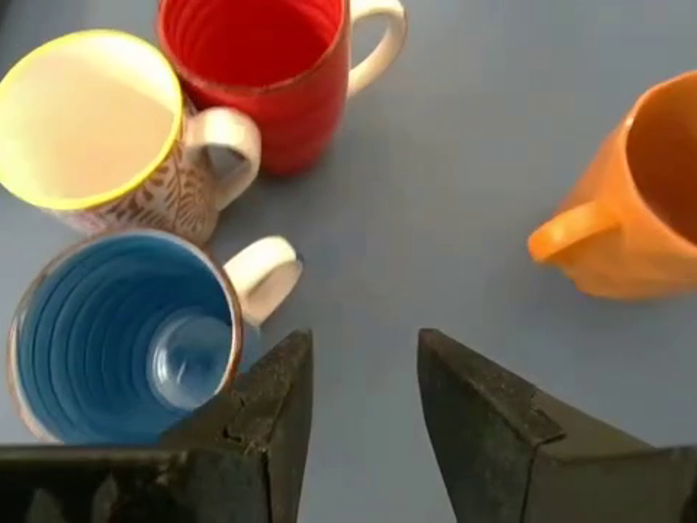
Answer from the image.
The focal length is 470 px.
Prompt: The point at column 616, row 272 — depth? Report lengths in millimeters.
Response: 223 mm

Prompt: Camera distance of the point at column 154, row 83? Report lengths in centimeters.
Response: 20.4 cm

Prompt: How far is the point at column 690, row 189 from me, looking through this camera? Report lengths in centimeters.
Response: 24.9 cm

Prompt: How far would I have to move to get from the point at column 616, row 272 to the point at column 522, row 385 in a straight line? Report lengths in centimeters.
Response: 17.5 cm

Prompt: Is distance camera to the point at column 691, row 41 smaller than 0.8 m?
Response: Yep

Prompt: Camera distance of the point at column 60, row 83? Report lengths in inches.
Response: 8.1 in

